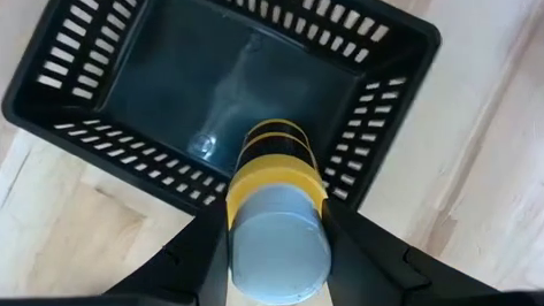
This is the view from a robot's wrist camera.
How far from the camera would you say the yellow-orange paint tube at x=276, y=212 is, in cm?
9.0
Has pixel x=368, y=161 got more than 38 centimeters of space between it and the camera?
Nope.
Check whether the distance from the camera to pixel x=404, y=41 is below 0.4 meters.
Yep.
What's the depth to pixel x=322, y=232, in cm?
9.3
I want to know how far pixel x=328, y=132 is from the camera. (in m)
0.207
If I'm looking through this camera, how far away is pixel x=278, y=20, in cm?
19.6
